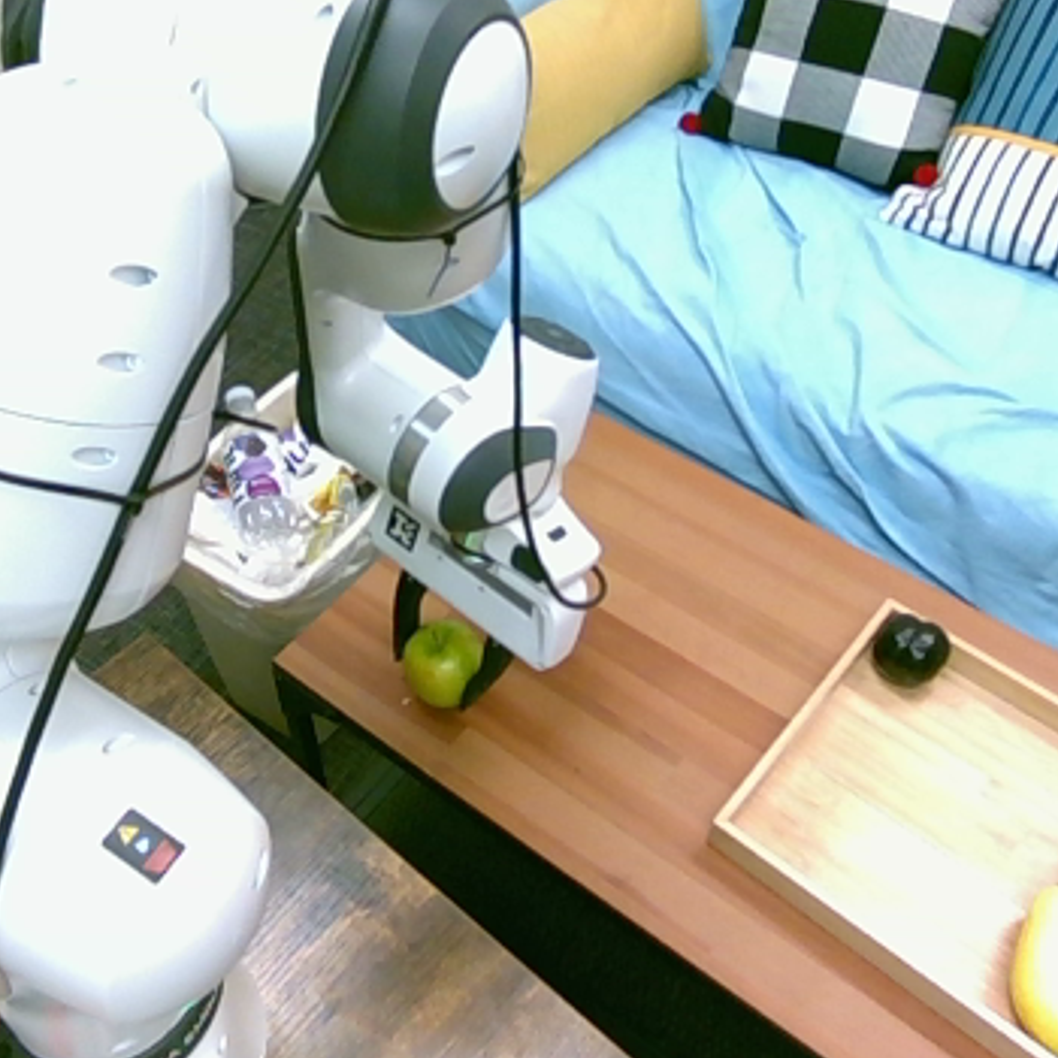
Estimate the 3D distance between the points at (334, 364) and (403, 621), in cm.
30.9
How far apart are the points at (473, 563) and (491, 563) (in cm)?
2.1
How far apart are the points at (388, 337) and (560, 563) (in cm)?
21.6
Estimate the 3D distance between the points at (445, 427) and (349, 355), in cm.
8.2
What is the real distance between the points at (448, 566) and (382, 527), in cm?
7.5
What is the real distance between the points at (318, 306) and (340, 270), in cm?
8.3
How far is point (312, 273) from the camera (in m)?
0.739
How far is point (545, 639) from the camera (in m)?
0.930
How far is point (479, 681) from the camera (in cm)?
100.3
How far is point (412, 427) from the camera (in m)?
0.811
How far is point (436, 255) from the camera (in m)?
0.613
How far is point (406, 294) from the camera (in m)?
0.645
